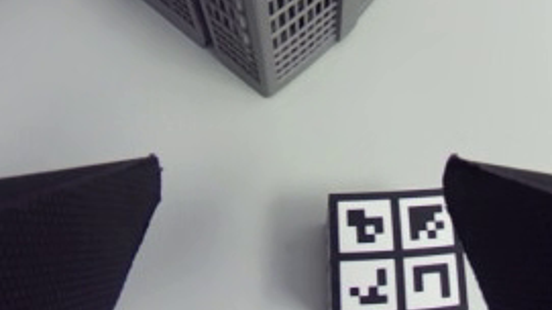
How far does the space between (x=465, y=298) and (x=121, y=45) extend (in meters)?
0.282

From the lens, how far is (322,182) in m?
0.276

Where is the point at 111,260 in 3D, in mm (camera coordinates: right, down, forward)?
(-30, 21, 81)

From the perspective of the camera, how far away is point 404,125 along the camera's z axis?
0.937 feet

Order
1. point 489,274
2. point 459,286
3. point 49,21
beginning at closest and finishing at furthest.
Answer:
point 489,274
point 459,286
point 49,21

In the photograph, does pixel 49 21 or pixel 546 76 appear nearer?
pixel 546 76

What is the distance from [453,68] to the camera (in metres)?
0.298

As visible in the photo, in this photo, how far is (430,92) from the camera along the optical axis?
293 millimetres

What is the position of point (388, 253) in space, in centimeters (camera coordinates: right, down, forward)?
(4.8, 4.5, 19.9)

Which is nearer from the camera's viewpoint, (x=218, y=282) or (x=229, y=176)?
(x=218, y=282)

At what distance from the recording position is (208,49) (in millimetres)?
313

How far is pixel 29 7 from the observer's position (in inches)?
13.83

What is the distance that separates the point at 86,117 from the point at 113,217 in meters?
0.249

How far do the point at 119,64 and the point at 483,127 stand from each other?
0.844ft

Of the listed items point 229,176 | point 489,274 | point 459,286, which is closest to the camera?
point 489,274

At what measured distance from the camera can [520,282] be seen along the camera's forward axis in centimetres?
7.3

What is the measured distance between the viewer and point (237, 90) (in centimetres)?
30.5

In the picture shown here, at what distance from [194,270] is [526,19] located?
0.968ft

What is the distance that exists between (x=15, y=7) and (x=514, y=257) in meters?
0.418

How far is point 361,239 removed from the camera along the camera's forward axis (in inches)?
7.97

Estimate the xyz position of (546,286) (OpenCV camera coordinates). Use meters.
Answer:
(0.043, 0.024, 0.065)

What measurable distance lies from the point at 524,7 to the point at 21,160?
1.297ft

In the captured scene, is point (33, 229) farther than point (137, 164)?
No
